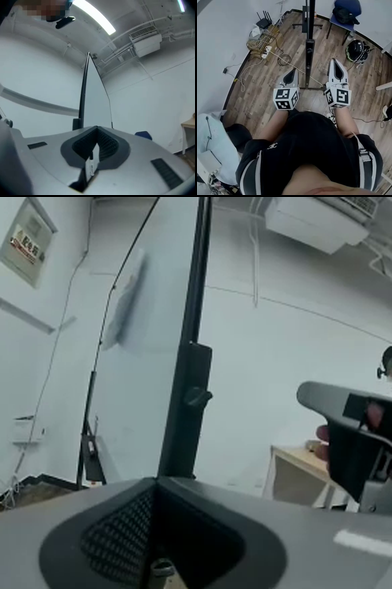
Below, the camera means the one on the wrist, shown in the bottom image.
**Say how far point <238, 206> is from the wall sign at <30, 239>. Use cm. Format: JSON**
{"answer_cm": 214.4}

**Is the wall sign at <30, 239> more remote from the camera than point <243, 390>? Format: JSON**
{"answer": false}

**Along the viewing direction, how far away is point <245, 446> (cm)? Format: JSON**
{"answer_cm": 192.1}

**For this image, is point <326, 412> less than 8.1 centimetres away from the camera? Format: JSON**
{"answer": false}

